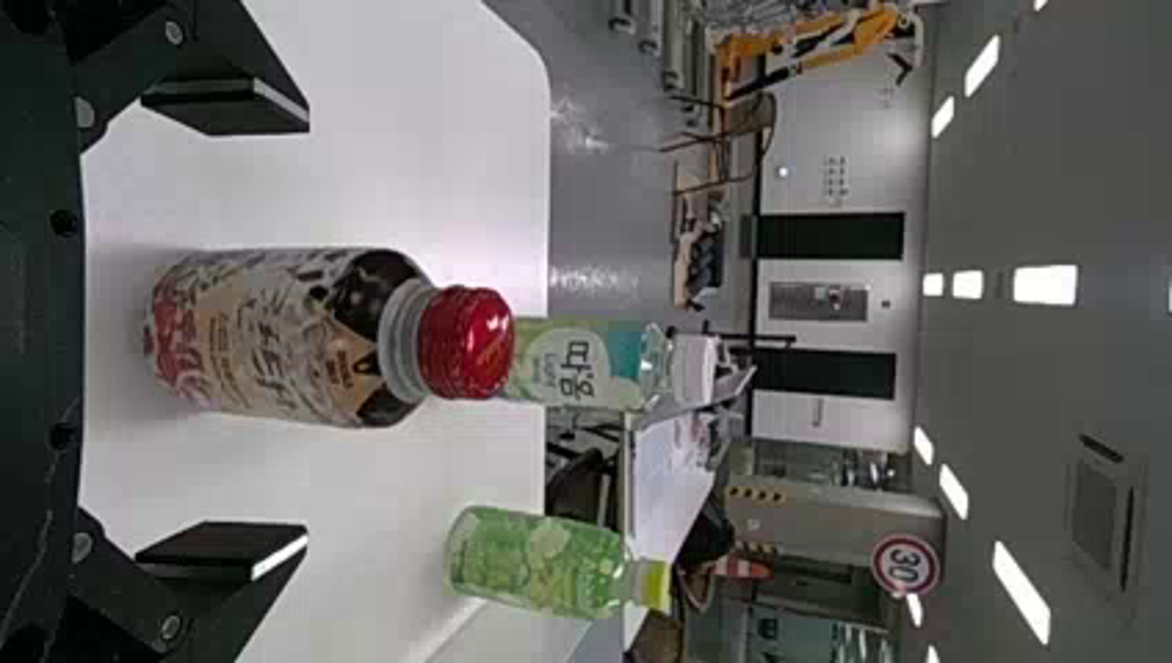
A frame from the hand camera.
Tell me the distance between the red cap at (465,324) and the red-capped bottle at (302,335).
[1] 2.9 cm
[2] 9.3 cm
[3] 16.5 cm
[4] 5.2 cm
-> [4]
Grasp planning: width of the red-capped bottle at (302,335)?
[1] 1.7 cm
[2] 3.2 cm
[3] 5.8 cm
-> [3]
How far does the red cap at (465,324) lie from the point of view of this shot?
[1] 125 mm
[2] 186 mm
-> [2]
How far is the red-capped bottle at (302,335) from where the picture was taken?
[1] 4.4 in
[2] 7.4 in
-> [2]
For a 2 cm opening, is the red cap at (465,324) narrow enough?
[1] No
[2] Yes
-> [1]
